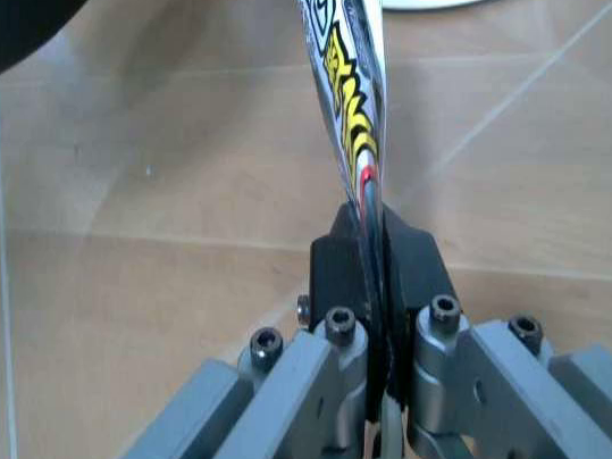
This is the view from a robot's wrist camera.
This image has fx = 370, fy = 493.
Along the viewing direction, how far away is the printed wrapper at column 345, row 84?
0.130 m

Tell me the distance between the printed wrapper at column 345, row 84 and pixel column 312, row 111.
0.173 m

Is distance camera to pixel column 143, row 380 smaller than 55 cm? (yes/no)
Yes

